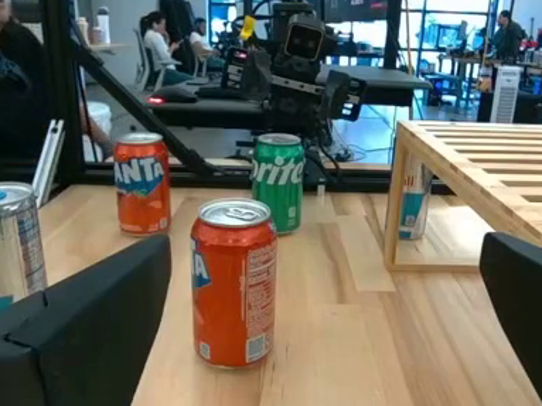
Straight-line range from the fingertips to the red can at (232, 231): 22 cm.
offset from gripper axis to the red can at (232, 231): Left 5 cm, down 10 cm.
